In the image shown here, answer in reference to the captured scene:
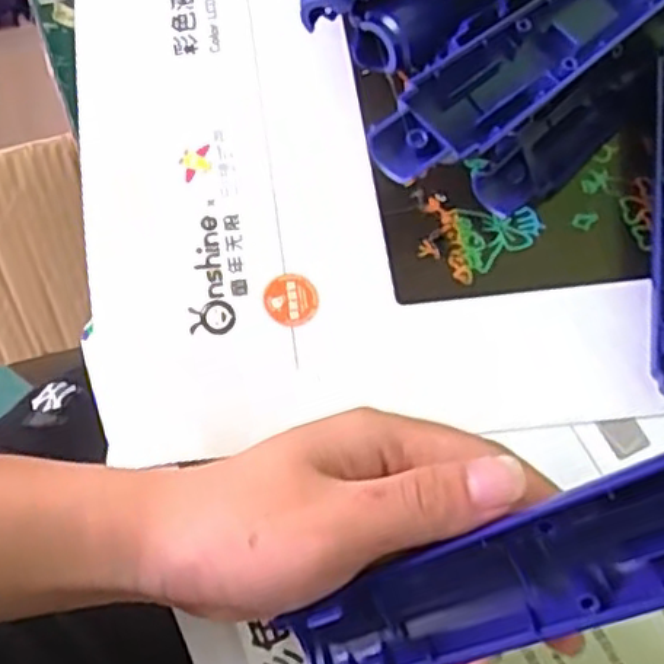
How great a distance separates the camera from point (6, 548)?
0.273m

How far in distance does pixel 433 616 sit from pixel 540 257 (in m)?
0.161

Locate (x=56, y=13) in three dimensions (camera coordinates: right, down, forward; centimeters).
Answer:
(-13.4, -15.5, 38.5)

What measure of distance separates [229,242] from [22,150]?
22.8 centimetres

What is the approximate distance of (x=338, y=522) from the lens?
0.828ft

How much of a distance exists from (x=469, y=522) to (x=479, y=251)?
146mm

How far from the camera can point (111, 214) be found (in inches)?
13.83

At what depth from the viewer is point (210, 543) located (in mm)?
258

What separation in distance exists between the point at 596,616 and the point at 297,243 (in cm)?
17.5

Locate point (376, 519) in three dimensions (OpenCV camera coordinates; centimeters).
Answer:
(1.1, 5.2, 25.1)

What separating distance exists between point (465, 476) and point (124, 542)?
10.5 cm

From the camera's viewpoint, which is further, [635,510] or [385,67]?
[385,67]

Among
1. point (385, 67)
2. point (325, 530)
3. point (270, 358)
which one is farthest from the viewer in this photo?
point (385, 67)

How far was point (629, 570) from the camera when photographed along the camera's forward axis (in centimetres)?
25.8

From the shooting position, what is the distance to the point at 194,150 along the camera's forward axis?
1.196ft

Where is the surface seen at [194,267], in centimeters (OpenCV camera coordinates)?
(-5.7, -2.7, 34.8)

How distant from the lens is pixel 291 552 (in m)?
0.252

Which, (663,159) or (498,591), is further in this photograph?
(663,159)

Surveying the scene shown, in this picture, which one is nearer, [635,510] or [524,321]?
[635,510]

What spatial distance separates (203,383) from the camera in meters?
0.332

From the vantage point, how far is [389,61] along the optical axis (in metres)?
0.372

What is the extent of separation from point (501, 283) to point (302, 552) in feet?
0.521

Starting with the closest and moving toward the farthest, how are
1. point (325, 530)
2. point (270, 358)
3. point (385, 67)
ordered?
point (325, 530), point (270, 358), point (385, 67)
